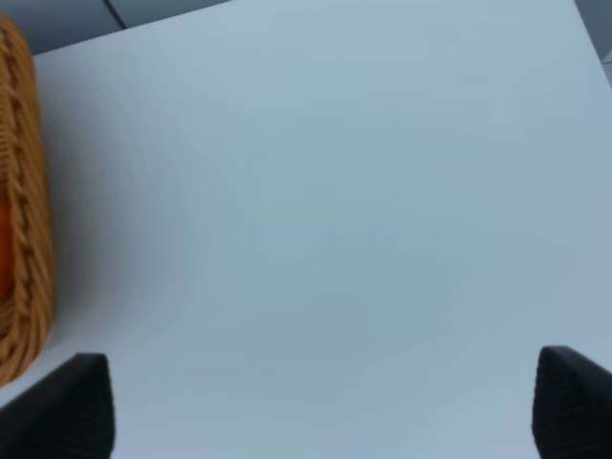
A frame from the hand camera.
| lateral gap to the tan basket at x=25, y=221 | 13.4 cm to the left. |
